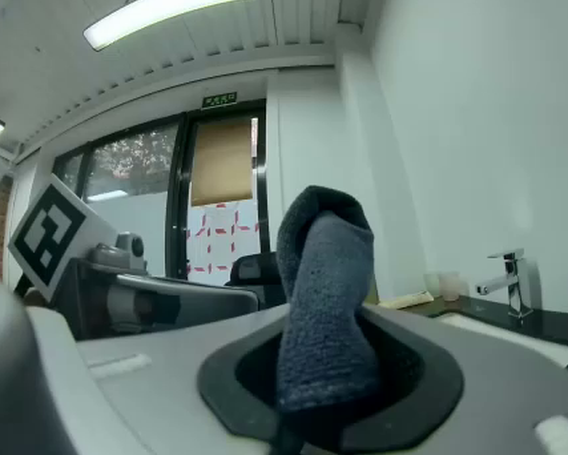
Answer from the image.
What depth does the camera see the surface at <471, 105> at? 37.4 cm.
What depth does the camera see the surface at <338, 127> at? 126.9 cm.
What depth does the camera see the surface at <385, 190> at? 87.1 cm.
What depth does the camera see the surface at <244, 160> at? 163.9 cm.
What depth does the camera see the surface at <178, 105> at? 174.0 cm.
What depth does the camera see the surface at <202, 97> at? 158.5 cm.
